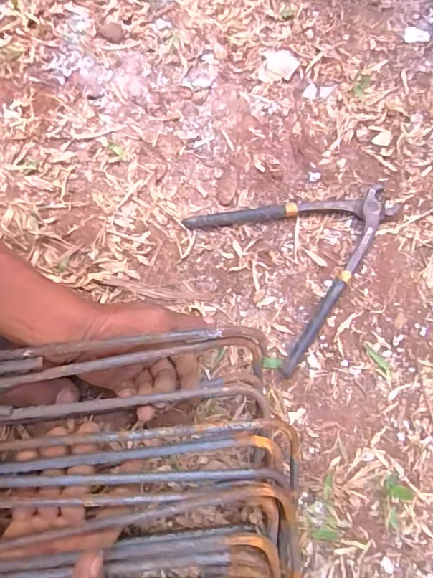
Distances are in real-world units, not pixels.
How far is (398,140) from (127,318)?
0.381 metres

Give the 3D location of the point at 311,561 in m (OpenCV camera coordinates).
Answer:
(0.079, 0.226, 0.378)

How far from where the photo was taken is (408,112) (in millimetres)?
533

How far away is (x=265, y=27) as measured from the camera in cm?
60.8

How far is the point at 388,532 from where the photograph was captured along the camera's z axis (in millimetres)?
381

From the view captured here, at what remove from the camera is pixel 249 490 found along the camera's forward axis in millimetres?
326

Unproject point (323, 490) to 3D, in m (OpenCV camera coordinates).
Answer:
(0.093, 0.174, 0.393)

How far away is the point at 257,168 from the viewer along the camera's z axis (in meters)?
0.525

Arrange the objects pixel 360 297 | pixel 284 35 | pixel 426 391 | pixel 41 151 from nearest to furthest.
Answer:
1. pixel 426 391
2. pixel 360 297
3. pixel 41 151
4. pixel 284 35

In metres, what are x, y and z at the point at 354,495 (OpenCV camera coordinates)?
(0.119, 0.178, 0.392)

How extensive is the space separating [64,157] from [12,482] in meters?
0.348

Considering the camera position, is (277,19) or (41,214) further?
(277,19)

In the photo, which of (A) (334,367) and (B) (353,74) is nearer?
(A) (334,367)

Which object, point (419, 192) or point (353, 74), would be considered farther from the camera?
point (353, 74)

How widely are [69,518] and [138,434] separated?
0.075 m

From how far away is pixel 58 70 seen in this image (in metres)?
0.570

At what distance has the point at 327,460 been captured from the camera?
407 millimetres

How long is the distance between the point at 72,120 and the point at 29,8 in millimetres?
186

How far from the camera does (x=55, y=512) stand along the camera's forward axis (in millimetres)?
335

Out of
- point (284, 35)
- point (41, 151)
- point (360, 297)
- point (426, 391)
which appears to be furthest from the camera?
point (284, 35)

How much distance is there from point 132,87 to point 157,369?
0.373 meters

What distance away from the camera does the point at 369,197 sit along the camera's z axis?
0.478 metres

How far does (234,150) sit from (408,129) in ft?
0.670
